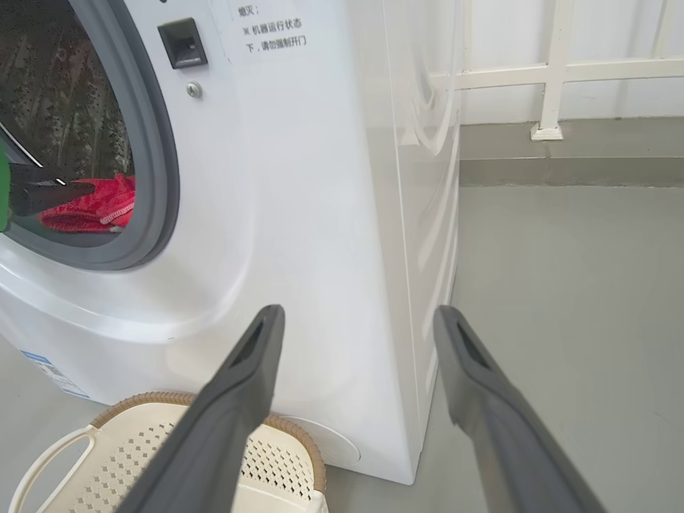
measured depth of the cream rail at pixel (623, 69): 0.785 meters
measured depth of pixel (671, 284): 0.583 meters
measured depth of the grey floor at pixel (623, 324): 0.542 meters
measured depth of pixel (72, 75): 0.532 meters
measured depth of pixel (205, 138): 0.217 meters
measured depth of pixel (175, 313): 0.347 meters
